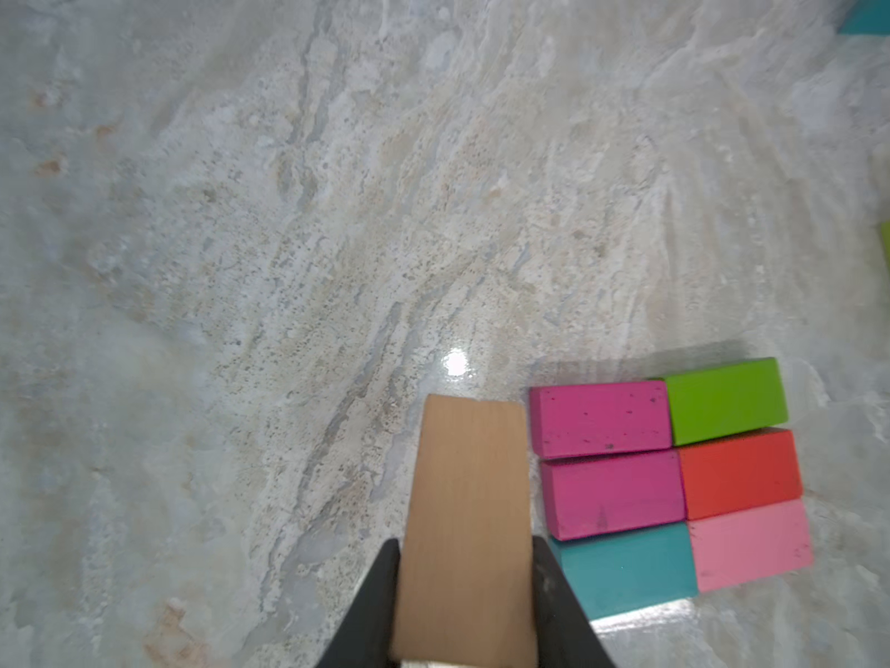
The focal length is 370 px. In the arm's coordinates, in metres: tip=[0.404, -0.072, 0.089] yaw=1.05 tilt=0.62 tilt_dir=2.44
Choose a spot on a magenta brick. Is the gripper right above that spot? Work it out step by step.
Magenta brick: pixel (611, 418)
Where the gripper would land: (464, 551)
Error right in the picture ≈ 0.072 m
Error up in the picture ≈ 0.027 m
Picture right, in the arm's axes = (cos(yaw), sin(yaw)) = (cos(1.05), sin(1.05)) = (0.498, 0.867)
Picture up, in the arm's axes = (-sin(yaw), cos(yaw)) = (-0.867, 0.498)
Move = error right * picture right + error up * picture up = 0.072 * (0.498, 0.867) + 0.027 * (-0.867, 0.498) = (0.012, 0.076) m
Goal = tip + move = (0.404, -0.072) + (0.012, 0.076) = (0.416, 0.004) m
Distance to move = sqrt(0.012^2 + 0.076^2) = 0.077 m
Lined up (within 0.02 m)? 0.077 >= 0.02, so no
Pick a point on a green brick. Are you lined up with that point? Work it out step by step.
Green brick: pixel (729, 399)
Where the gripper would land: (464, 551)
Error right in the picture ≈ 0.132 m
Error up in the picture ≈ 0.034 m
Picture right, in the arm's axes = (cos(yaw), sin(yaw)) = (cos(1.05), sin(1.05)) = (0.498, 0.867)
Picture up, in the arm's axes = (-sin(yaw), cos(yaw)) = (-0.867, 0.498)
Move = error right * picture right + error up * picture up = 0.132 * (0.498, 0.867) + 0.034 * (-0.867, 0.498) = (0.036, 0.131) m
Goal = tip + move = (0.404, -0.072) + (0.036, 0.131) = (0.440, 0.059) m
Distance to move = sqrt(0.036^2 + 0.131^2) = 0.136 m
Lined up (within 0.02 m)? 0.136 >= 0.02, so no
